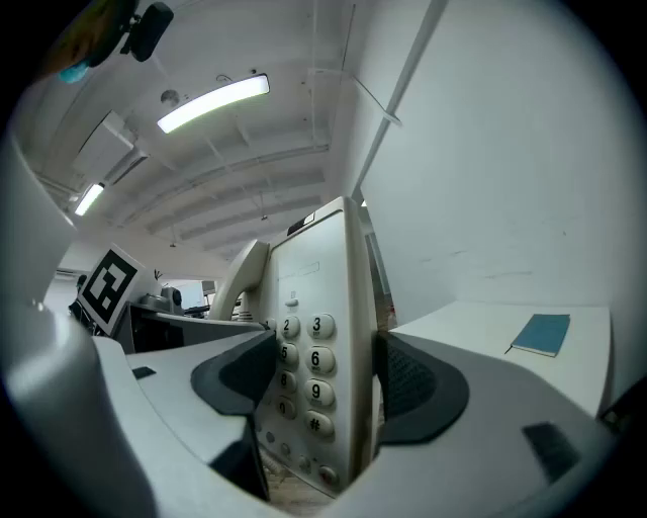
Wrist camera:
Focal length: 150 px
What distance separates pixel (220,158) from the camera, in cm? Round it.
Somewhere near 178 centimetres.
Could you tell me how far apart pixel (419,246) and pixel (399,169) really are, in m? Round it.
That's roughly 0.63 metres.
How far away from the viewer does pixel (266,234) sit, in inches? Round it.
Roughly 219 inches.
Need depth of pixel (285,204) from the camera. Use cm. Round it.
It's about 446 centimetres away.
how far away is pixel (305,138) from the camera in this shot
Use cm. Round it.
Roughly 226 centimetres from the viewpoint.
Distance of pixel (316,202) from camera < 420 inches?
Yes.
